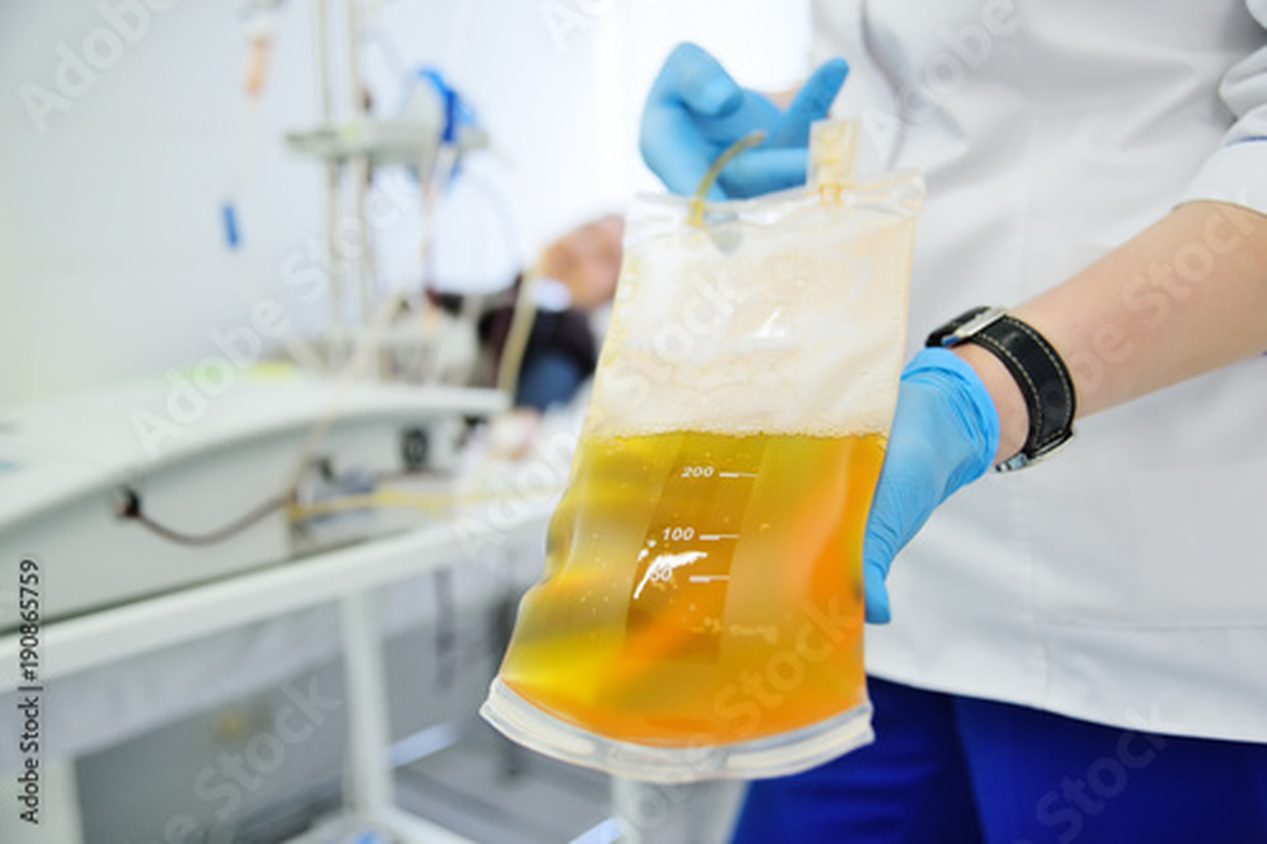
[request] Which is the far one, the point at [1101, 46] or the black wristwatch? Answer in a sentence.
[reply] I think the point at [1101, 46].
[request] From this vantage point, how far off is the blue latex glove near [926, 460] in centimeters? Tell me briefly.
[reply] 41.1 centimeters.
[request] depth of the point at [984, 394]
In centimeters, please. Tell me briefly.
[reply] About 43.0 centimeters.
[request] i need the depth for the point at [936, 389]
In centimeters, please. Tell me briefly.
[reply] 42.6 centimeters from the camera.
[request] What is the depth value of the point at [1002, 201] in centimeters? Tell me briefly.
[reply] About 55.1 centimeters from the camera.
